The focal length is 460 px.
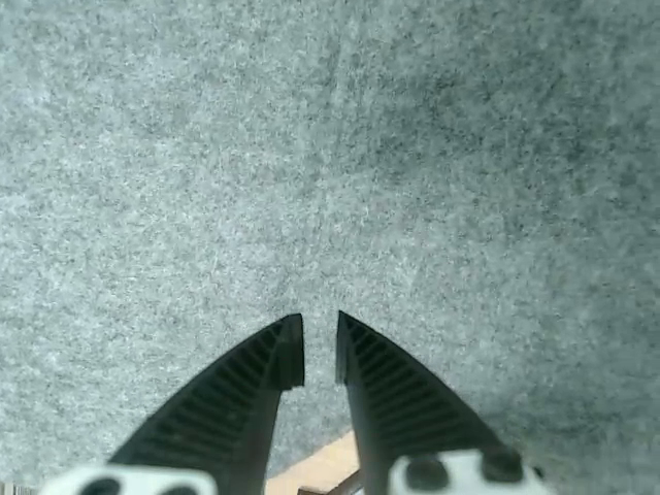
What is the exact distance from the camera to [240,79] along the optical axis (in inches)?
6.94

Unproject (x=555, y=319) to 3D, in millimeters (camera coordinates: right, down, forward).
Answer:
(100, 31, 206)

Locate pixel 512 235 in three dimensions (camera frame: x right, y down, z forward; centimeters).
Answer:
(7.7, -0.6, 19.5)

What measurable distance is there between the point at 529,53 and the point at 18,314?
0.24 m

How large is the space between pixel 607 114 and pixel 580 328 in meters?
0.09

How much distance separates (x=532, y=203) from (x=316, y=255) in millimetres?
91

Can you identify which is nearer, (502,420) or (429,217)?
(429,217)

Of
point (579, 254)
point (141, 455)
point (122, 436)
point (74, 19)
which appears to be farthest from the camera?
point (122, 436)

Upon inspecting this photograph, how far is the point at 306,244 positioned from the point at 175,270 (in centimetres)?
5.8

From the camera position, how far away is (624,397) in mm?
214

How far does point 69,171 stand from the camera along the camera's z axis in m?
0.19

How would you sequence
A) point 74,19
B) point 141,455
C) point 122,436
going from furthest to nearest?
point 122,436 → point 74,19 → point 141,455

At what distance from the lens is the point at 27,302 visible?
20.9 centimetres

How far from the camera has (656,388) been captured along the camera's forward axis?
0.701 ft

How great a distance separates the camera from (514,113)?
179 mm

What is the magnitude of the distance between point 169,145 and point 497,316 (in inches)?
6.10

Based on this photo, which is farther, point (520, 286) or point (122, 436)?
point (122, 436)

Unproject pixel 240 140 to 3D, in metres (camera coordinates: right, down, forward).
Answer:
(-0.034, -0.043, 0.184)

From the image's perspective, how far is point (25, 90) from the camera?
17.9 centimetres

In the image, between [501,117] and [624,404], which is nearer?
[501,117]

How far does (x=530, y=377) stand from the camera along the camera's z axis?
21.2 cm

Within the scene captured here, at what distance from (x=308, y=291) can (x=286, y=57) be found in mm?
95

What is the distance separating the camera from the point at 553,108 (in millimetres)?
179
